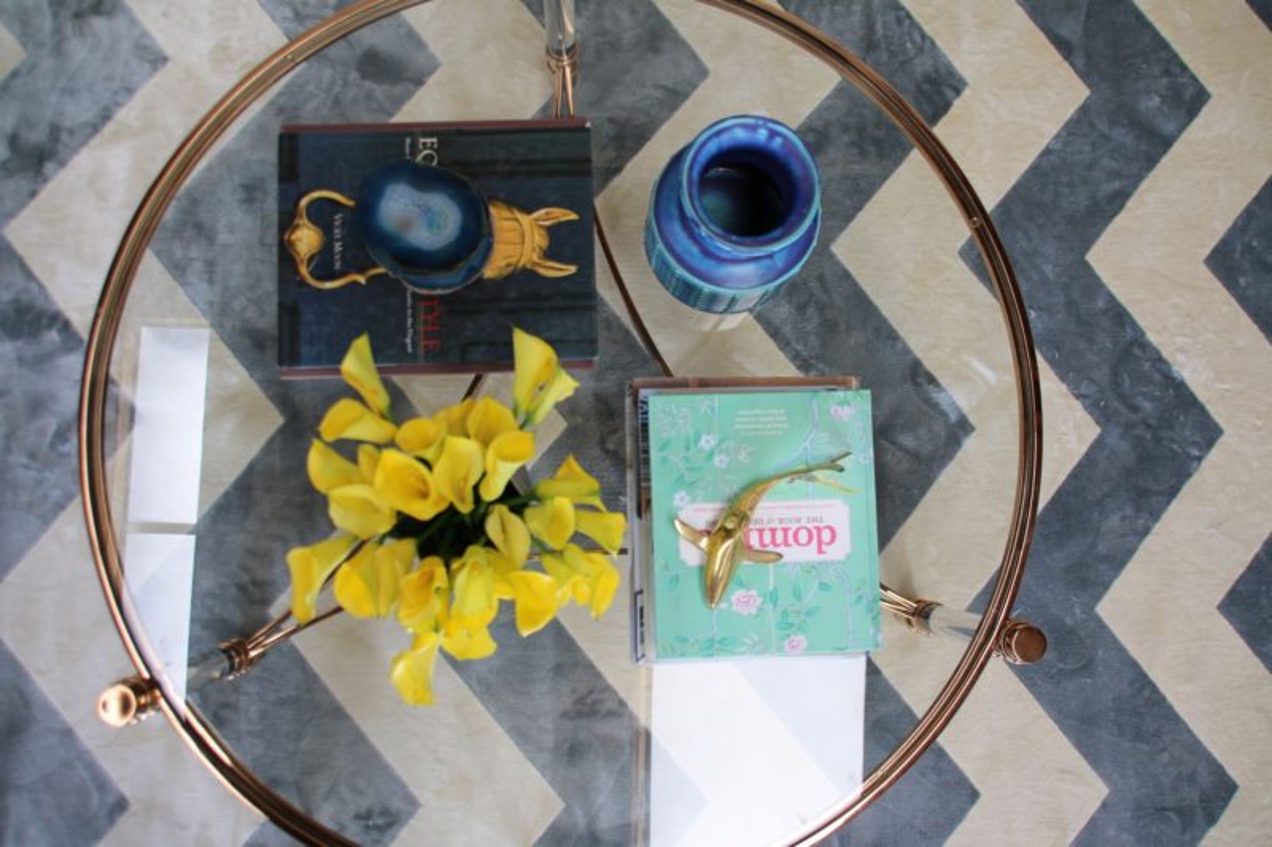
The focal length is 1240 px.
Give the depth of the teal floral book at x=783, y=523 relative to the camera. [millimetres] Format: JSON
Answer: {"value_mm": 1134}
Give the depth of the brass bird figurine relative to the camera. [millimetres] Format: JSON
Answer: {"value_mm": 1108}
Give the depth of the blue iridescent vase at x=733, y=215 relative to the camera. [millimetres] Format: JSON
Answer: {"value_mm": 1089}
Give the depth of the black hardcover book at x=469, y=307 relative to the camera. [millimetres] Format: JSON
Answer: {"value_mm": 1120}
